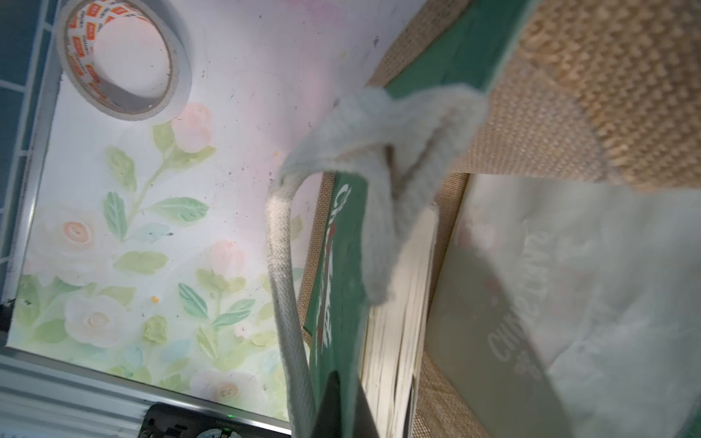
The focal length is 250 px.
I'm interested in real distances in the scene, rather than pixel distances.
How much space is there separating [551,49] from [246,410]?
0.431 m

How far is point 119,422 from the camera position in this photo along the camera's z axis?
0.313m

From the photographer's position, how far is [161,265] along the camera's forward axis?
0.273 metres

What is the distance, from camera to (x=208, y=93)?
0.239m

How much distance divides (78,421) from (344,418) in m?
0.446

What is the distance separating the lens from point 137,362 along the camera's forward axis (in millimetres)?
297

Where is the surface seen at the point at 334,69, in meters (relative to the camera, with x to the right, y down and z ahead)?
(-0.011, -0.149, 0.248)

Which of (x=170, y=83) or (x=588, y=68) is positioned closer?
(x=588, y=68)

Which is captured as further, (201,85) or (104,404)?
(104,404)

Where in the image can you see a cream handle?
(282, 288)

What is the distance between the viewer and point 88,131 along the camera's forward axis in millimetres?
234

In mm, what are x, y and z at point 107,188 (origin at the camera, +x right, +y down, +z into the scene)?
(-241, -37, 248)

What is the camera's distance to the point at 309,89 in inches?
9.82

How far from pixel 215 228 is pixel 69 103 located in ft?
0.539

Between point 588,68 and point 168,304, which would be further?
point 168,304

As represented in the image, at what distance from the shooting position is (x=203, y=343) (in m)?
0.302

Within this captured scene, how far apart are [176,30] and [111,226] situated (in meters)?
0.194

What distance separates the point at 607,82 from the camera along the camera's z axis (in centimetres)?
6.3
